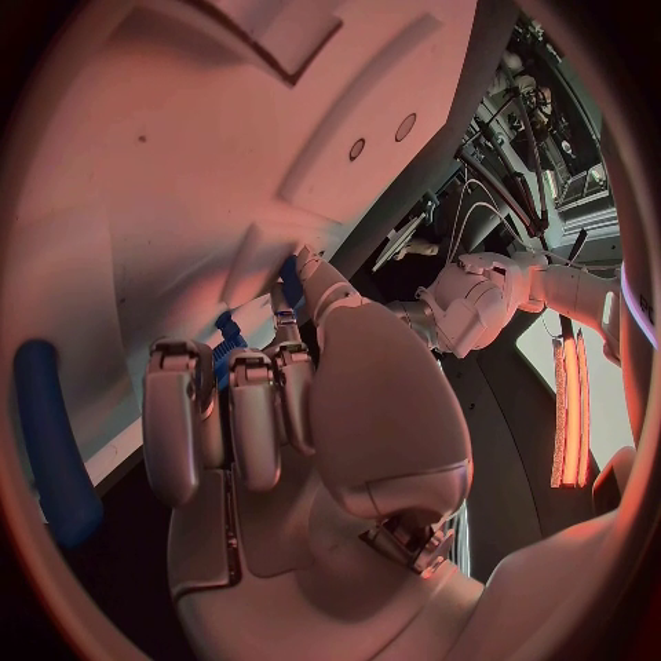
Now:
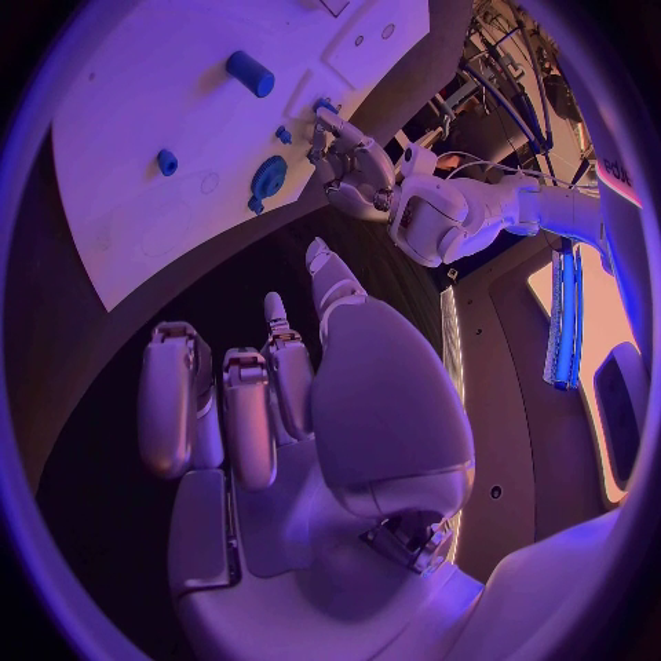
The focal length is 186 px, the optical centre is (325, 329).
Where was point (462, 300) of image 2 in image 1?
[450, 374]
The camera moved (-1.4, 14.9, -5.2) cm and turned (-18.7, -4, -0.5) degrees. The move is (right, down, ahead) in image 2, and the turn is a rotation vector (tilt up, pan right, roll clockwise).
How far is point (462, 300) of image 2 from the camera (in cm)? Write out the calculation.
In image 1: (450, 374)
Lens distortion: too large to triangulate
Depth by eye ~ 233.8 cm
